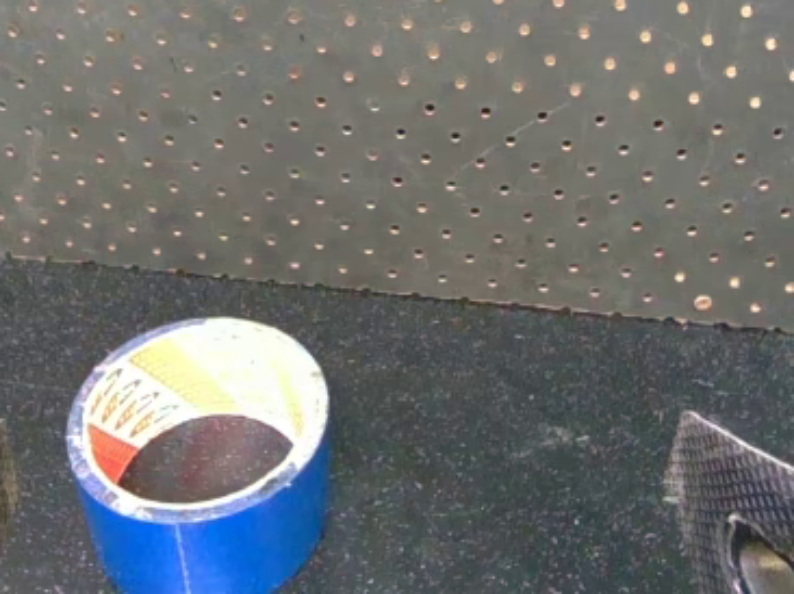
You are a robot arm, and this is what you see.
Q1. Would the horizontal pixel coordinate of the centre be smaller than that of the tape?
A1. No.

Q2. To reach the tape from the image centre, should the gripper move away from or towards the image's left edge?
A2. Towards.

